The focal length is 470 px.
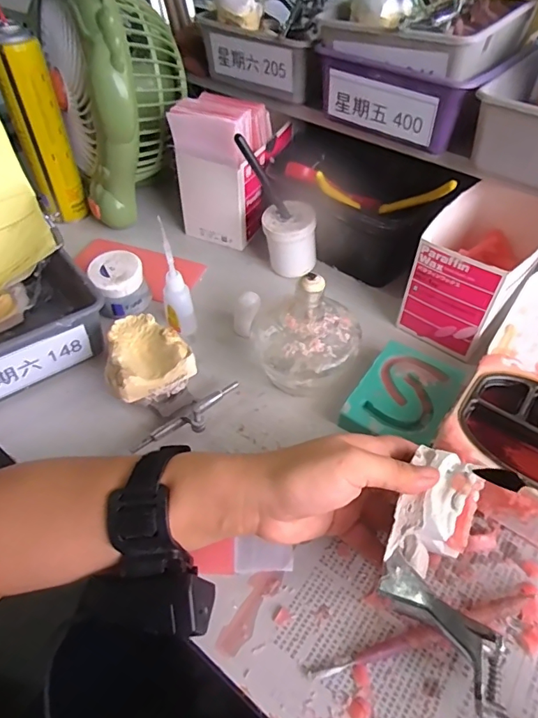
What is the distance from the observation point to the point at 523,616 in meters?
0.298

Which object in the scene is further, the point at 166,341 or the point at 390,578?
the point at 166,341

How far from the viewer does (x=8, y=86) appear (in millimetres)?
498

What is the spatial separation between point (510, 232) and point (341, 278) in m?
0.199

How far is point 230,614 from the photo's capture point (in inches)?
11.81

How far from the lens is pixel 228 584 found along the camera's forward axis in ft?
1.015

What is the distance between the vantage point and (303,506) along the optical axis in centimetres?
26.0

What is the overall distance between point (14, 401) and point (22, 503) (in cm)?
14.5

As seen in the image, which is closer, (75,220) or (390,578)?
(390,578)

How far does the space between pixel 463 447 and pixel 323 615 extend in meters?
0.145

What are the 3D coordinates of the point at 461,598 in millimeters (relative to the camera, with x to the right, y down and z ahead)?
(127, 157, 305)

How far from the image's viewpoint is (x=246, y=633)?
0.958ft

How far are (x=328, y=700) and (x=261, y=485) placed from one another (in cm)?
13.1

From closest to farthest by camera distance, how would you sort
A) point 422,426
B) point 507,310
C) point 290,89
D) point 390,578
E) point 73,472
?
point 390,578 < point 73,472 < point 422,426 < point 507,310 < point 290,89

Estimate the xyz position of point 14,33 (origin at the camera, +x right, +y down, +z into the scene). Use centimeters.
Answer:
(-26.1, -33.4, 48.3)

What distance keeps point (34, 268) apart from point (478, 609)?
0.454m

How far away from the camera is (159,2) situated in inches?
23.51

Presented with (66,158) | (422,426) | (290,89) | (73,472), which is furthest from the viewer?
(66,158)

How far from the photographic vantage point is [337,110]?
1.569 ft

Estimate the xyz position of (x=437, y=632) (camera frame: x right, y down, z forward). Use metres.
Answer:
(0.104, 0.169, 0.287)

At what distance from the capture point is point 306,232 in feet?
1.600

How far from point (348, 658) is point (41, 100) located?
1.970ft

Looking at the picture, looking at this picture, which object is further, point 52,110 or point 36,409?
point 52,110
